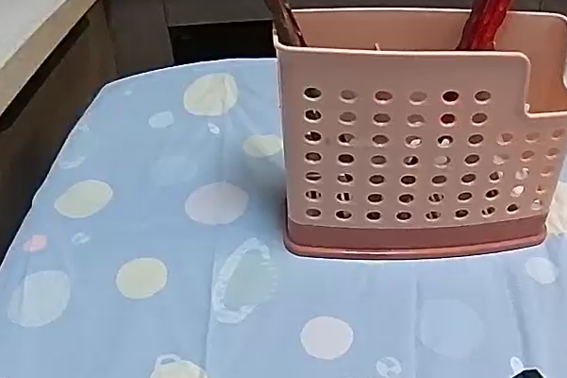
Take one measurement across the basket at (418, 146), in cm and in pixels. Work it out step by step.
Physical size ≈ 15.8 cm
Edges: (428, 9), (428, 257)
Apparent size = 257 - 9 = 248 px
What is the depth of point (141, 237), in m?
0.397
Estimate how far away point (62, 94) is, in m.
0.683
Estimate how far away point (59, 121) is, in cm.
68.2
